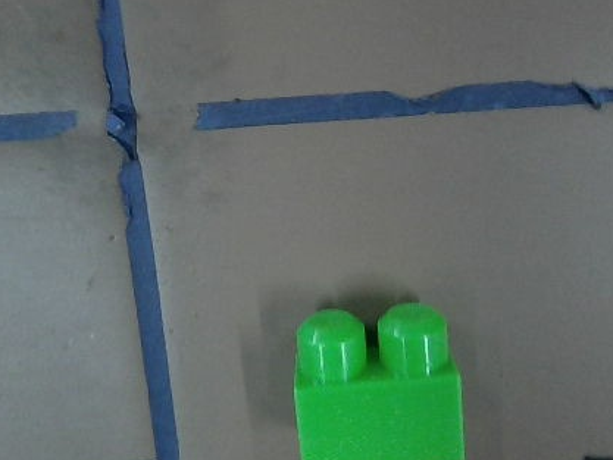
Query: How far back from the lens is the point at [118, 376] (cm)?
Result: 29.0 cm
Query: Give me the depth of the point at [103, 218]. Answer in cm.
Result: 27.1 cm
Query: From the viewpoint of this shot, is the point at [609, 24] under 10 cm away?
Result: no
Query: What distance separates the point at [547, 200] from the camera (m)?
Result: 0.262 m
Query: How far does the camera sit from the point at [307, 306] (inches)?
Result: 11.0 in
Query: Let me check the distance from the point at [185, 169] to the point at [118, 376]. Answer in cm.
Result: 9.5 cm
